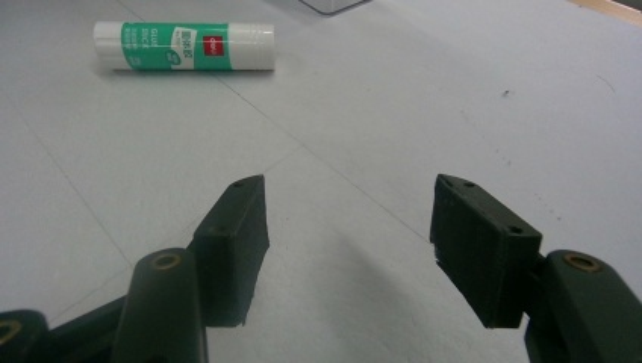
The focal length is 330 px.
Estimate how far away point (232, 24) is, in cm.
18.4
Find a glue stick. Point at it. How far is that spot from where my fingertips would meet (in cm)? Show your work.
Where the fingertips would meet: pixel (346, 200), depth: about 11.2 cm
Glue stick: pixel (137, 46), depth: about 17.7 cm
Ahead = object depth - fingertip depth = 17.7 - 11.2 = 6.5 cm
Right of the fingertips: about -10.8 cm
Down from the fingertips: about -8.0 cm
Straight-line distance = sqrt(ahead^2 + right^2 + down^2) = sqrt(6.5^2 + (-10.8)^2 + (-8.0)^2) = 14.9 cm
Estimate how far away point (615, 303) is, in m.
0.054
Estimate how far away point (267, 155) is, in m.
0.164
